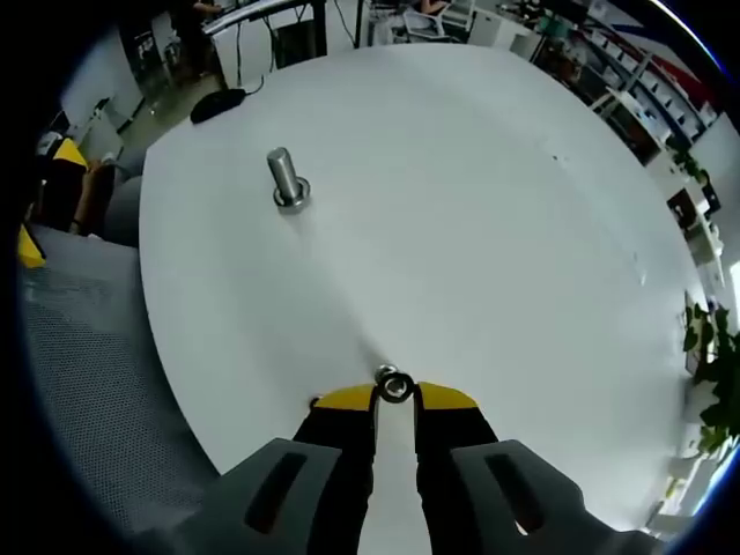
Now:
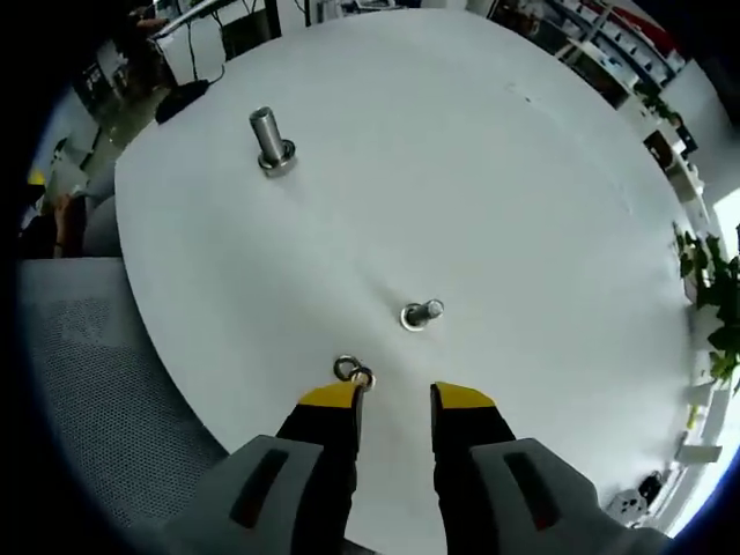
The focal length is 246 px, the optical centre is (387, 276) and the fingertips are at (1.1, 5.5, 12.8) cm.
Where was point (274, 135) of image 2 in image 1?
[290, 174]
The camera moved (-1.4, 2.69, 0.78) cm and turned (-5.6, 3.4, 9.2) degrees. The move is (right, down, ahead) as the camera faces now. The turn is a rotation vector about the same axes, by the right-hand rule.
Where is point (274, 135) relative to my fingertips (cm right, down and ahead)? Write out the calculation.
Match in image 1: (290, 174)
Lens distortion: too large to triangulate
Estimated depth ≈ 15.5 cm
Right of the camera ≈ -8.9 cm
Down from the camera ≈ -11.1 cm
Offset = (right, down, depth) − fingertips = (-8.9, -11.1, 15.5) − (1.1, 5.5, 12.8) = (-10.0, -16.6, 2.7) cm
Between the fingers? no
